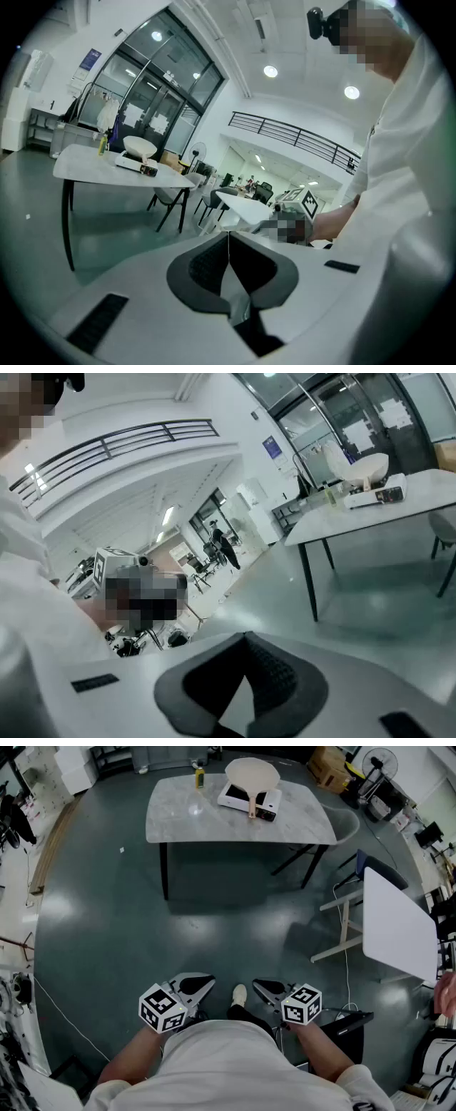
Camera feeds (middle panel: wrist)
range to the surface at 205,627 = 221.2 cm
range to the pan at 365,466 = 55.1 cm
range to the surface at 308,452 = 224.4 cm
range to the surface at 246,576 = 308.9 cm
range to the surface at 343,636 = 70.8 cm
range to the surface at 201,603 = 345.4 cm
